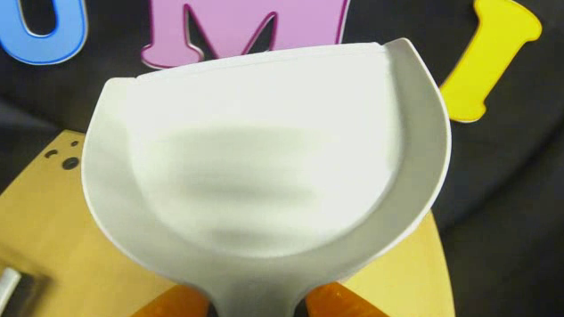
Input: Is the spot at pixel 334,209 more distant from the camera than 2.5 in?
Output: Yes
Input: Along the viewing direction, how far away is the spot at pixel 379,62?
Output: Approximately 171 mm
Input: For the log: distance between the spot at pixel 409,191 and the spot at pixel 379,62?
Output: Approximately 96 mm
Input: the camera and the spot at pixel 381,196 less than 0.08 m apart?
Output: No
